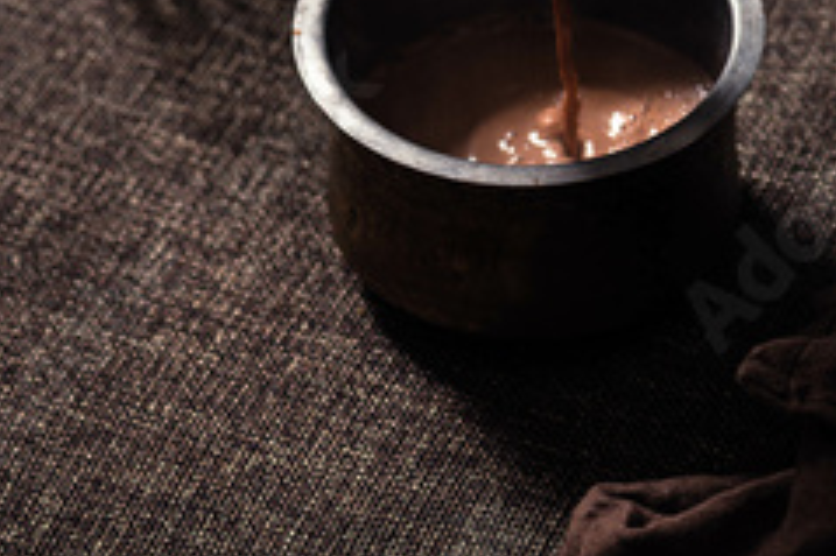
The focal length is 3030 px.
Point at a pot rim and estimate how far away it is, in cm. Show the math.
Position in the image: (533, 173)
Opposite edges: (309, 92), (760, 57)
Size in the image = sqrt((760 - 309)^2 + (92 - 57)^2) = 452 px
True size: about 13.2 cm
Distance = focal length * true size / size in the image = 3030 * 13.2 / 452 = 88.5 cm
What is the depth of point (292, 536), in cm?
87.1
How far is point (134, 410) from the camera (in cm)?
90.6
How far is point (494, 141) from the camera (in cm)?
93.1
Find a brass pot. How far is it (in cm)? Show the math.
Position in the image: (543, 208)
Opposite edges: (313, 99), (736, 169)
Size in the image = sqrt((736 - 313)^2 + (169 - 99)^2) = 429 px
True size: about 12.6 cm
Distance = focal length * true size / size in the image = 3030 * 12.6 / 429 = 89.0 cm
